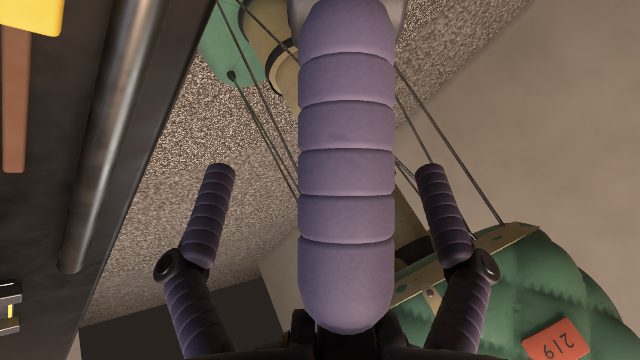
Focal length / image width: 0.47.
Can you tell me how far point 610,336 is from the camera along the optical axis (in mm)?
368

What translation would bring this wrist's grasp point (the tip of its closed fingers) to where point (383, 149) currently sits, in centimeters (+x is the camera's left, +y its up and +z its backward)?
(-0.5, -2.0, 8.8)

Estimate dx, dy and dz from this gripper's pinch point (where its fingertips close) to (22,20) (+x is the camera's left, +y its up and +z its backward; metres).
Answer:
(0.173, 0.067, -0.048)

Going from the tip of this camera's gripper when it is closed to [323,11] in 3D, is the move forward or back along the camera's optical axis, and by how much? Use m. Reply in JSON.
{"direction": "back", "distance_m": 0.090}

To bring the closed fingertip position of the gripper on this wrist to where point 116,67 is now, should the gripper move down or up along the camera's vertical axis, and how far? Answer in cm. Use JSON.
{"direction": "up", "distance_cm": 5.8}

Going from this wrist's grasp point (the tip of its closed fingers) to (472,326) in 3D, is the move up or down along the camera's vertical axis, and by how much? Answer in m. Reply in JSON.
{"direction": "down", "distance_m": 0.068}

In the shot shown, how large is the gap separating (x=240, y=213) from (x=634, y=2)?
2.54m

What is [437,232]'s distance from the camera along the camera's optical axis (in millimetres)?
126

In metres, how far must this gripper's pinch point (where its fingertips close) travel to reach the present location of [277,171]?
1.99

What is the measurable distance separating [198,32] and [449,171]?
6.779 feet

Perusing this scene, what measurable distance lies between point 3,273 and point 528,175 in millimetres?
2111

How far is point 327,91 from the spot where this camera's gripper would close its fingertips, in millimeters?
91

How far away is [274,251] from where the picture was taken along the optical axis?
342.3cm

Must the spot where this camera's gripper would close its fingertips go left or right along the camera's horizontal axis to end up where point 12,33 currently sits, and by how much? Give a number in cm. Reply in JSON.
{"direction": "left", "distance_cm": 19.5}

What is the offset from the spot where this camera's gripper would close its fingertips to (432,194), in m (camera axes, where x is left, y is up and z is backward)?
(-0.046, -0.030, -0.007)

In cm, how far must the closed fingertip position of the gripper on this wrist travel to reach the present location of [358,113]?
9.2

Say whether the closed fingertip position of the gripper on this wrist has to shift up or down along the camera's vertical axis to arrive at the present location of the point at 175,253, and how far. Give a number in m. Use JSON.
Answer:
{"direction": "down", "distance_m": 0.051}

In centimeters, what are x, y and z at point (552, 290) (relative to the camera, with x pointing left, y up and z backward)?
(-29.6, -14.1, -39.4)

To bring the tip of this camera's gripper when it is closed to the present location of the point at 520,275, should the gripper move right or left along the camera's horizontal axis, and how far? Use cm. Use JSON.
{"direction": "right", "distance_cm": 26.0}

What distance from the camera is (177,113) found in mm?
1318
